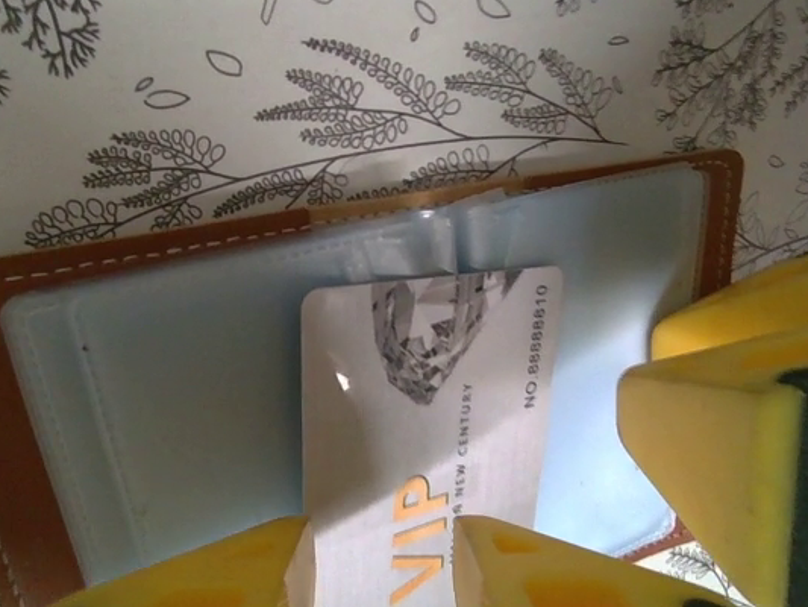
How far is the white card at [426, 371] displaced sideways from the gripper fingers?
right by 7 mm
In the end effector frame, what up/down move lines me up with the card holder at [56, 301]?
up by 38 mm
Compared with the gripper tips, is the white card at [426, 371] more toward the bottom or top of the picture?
top
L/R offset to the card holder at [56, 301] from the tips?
left by 47 mm
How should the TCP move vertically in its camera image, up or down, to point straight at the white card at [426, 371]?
up
